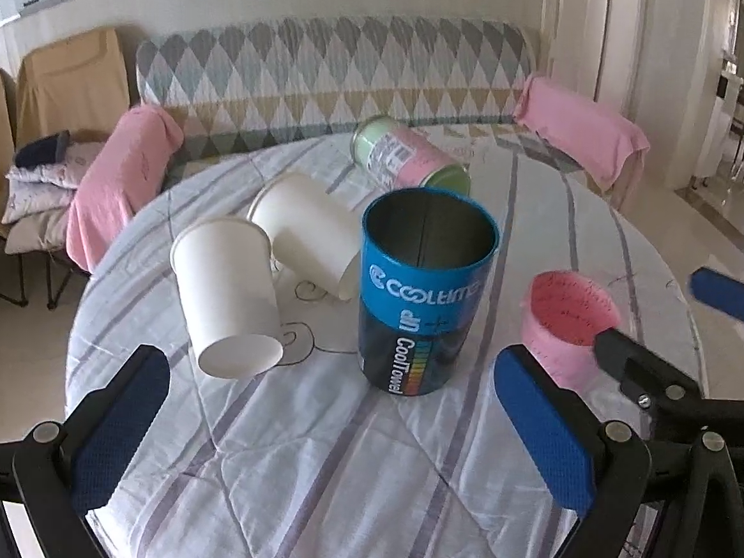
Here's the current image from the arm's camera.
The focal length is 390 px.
From the camera, which is not to the right of the other, the white paper cup at <222, 256> or the blue tin cup at <428, 242>?
Answer: The white paper cup
If someone who confuses left with right were asked to point at the object on the left here, which would they point at, the white paper cup at <222, 256> or the blue tin cup at <428, 242>?
Answer: The blue tin cup
